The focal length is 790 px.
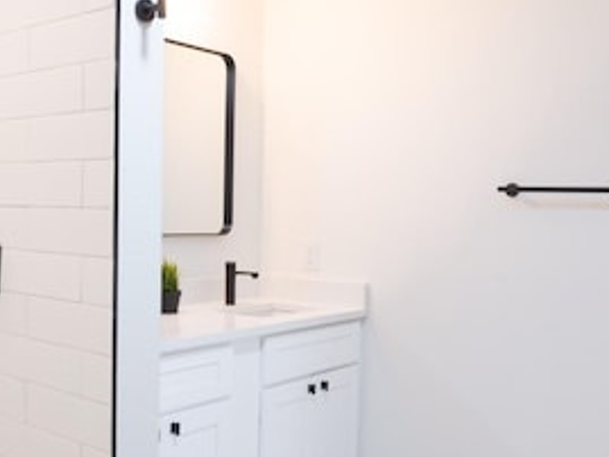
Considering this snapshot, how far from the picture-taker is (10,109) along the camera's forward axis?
1689 millimetres

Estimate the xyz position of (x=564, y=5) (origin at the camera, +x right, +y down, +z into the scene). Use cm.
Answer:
(81, -70, 258)

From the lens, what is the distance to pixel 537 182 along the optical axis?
104 inches

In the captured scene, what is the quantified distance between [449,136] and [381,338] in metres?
0.79

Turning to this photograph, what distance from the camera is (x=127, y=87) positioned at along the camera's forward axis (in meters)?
1.52

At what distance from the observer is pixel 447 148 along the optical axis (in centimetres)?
283

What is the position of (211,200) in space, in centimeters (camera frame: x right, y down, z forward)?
(-37, -11, 304)

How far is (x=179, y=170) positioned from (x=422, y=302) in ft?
3.32

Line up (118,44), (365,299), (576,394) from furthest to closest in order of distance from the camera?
(365,299), (576,394), (118,44)

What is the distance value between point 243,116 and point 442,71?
0.82 m

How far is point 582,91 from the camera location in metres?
2.55

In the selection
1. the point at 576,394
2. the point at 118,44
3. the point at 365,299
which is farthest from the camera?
the point at 365,299

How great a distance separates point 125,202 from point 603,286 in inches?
64.3

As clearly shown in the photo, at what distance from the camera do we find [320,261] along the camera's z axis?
314 cm

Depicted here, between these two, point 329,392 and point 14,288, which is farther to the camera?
point 329,392

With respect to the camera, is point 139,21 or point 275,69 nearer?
point 139,21

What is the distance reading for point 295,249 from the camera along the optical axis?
126 inches

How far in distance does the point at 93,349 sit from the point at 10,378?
301mm

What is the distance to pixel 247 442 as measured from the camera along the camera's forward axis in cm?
244

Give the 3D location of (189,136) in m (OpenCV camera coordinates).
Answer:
(-0.44, -0.34, 2.93)

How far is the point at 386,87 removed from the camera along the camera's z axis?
9.73 feet

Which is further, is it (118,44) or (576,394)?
(576,394)

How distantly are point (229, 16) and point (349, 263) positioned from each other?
1.08 meters
